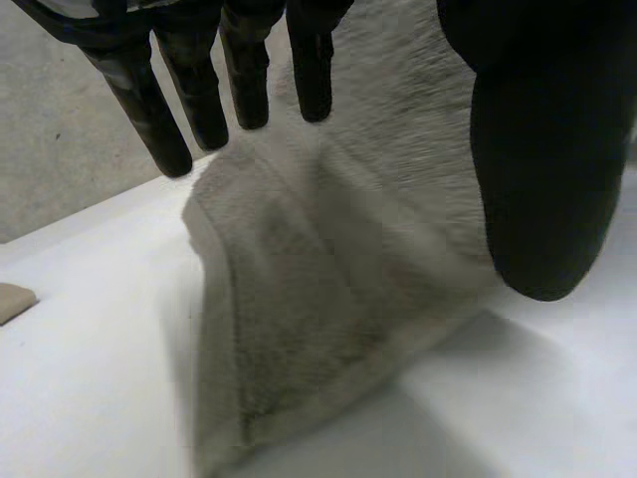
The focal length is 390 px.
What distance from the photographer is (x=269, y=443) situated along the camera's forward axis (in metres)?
0.12

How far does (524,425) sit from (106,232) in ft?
1.25

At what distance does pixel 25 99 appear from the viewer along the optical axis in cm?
48.9

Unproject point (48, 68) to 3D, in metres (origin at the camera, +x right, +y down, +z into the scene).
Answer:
(-0.344, -0.221, 0.491)

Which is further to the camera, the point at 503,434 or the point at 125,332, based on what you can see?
the point at 125,332

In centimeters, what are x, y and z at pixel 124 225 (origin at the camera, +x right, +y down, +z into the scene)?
(-18.8, -1.6, 37.5)

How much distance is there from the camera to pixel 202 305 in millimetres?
193

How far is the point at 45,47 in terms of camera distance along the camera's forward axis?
484mm

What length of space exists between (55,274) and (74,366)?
0.530ft

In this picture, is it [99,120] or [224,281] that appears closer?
[224,281]

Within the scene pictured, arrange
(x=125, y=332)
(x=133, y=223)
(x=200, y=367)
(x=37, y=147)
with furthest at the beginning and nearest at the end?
(x=37, y=147) > (x=133, y=223) > (x=125, y=332) > (x=200, y=367)

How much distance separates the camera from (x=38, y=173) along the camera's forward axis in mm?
516

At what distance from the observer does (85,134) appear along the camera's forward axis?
1.734ft

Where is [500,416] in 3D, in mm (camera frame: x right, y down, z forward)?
(50, 49, 108)

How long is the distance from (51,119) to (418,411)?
58.6cm

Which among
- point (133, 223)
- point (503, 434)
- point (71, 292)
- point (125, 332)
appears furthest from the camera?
point (133, 223)

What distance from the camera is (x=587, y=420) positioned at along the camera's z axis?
10.3 cm

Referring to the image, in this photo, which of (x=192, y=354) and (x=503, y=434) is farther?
(x=192, y=354)

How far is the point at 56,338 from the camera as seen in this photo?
0.21m

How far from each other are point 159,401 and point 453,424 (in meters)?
0.10

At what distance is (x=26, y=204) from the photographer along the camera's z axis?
519 mm

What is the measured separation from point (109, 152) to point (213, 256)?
409 millimetres

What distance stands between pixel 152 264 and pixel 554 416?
234 millimetres
